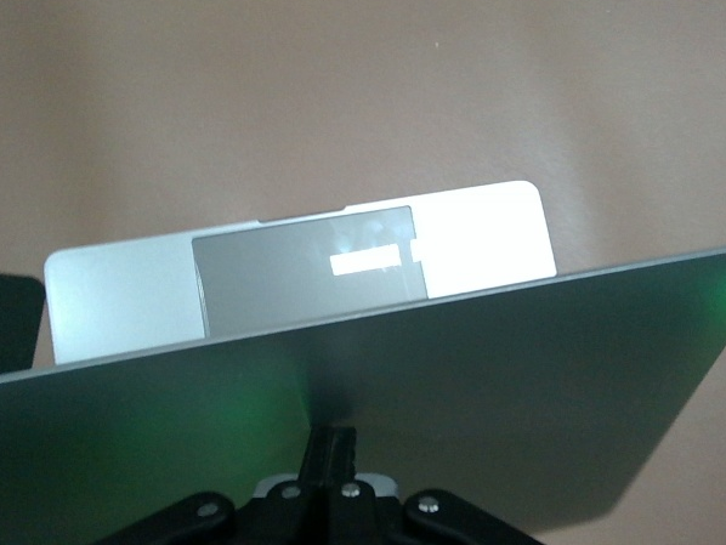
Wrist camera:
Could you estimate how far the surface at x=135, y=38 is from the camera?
302 millimeters
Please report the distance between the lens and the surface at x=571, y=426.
193 millimeters
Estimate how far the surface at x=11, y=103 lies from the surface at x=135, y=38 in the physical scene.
86 millimeters
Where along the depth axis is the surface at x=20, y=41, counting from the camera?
296 millimeters
